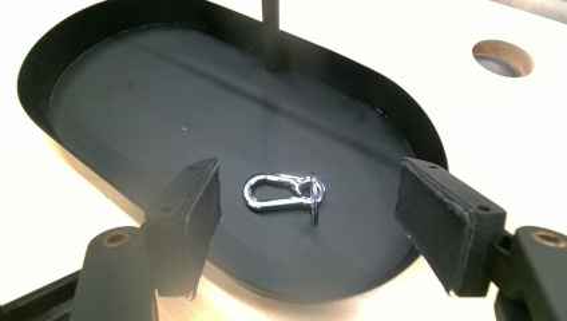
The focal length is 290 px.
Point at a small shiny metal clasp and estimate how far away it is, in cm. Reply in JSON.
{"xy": [296, 183], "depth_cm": 17.8}
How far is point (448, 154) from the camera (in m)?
0.20
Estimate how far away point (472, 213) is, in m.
0.07
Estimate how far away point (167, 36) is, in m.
0.26
